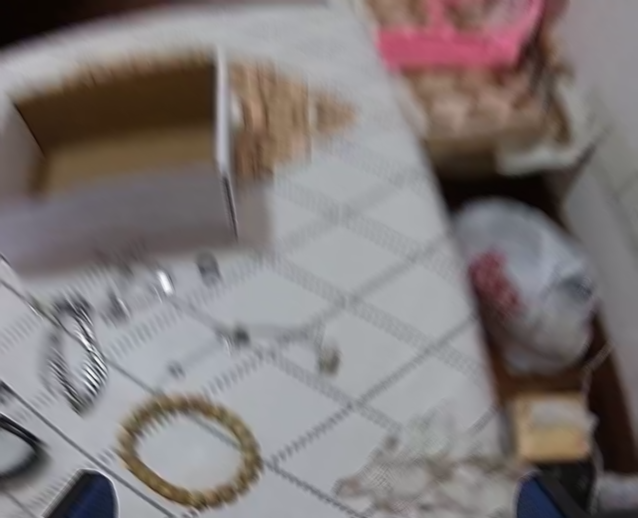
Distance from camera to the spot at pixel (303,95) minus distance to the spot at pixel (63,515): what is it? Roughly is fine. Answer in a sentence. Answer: The spot at pixel (303,95) sits deeper in the scene than the spot at pixel (63,515), by 327 mm.
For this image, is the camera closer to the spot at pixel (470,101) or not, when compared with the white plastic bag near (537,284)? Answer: No.
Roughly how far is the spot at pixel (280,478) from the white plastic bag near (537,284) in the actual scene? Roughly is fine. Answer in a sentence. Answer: The straight-line distance between the spot at pixel (280,478) and the white plastic bag near (537,284) is 512 mm.
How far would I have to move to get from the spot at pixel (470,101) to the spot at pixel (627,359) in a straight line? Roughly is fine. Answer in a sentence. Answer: Going straight from the spot at pixel (470,101) to the spot at pixel (627,359) covers 490 mm.
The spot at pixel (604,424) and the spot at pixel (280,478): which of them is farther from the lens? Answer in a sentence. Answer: In terms of distance to the camera, between the spot at pixel (604,424) and the spot at pixel (280,478) the larger belongs to the spot at pixel (604,424).
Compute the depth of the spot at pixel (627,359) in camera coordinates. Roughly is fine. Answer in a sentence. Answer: The estimated depth of the spot at pixel (627,359) from the camera is 647 mm.
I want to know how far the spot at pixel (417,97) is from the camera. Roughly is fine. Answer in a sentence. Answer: From the lens, the spot at pixel (417,97) is about 749 mm away.
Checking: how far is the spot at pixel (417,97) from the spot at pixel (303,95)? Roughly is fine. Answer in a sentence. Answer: A string stretched from the spot at pixel (417,97) to the spot at pixel (303,95) would measure 405 mm.
